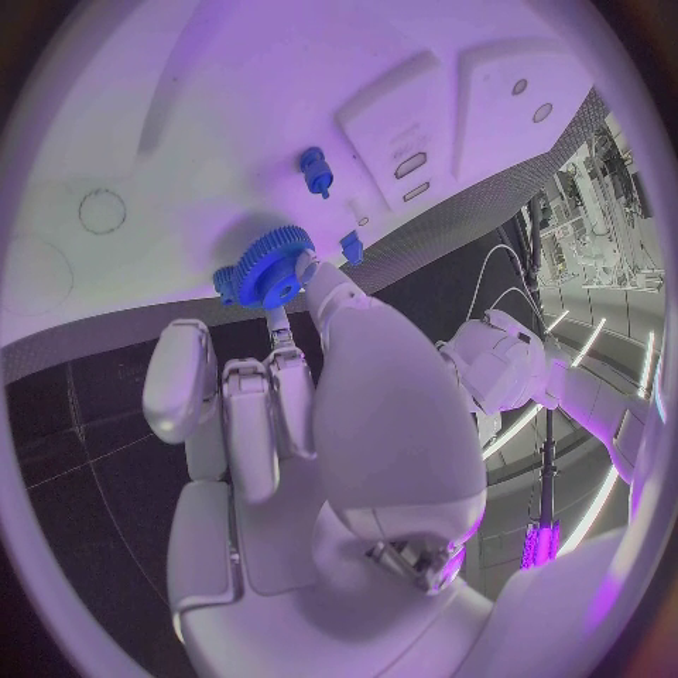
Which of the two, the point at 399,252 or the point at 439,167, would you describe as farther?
the point at 399,252

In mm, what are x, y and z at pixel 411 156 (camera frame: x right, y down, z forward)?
(50, -92, 94)

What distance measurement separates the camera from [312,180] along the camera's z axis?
3.25 inches

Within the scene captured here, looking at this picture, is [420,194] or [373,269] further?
[373,269]

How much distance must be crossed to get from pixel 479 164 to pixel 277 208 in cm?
17.9

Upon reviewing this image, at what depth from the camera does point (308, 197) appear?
0.11 meters

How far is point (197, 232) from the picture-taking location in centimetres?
9.0

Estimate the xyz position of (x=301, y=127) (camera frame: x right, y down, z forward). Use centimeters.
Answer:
(-1.4, -7.6, 6.6)

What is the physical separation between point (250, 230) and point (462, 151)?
6.38 inches

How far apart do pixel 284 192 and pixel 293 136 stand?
34mm

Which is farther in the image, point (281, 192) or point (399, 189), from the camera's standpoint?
point (399, 189)

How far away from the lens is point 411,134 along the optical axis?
3.03 inches

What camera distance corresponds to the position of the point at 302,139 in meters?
0.07

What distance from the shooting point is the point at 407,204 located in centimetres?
15.6

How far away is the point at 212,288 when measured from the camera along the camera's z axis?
0.16m

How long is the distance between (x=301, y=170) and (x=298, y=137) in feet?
0.06

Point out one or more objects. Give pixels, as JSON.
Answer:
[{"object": "gear", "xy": [269, 269]}, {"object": "board", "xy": [171, 127]}]

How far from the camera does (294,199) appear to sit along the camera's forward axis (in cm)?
11.0
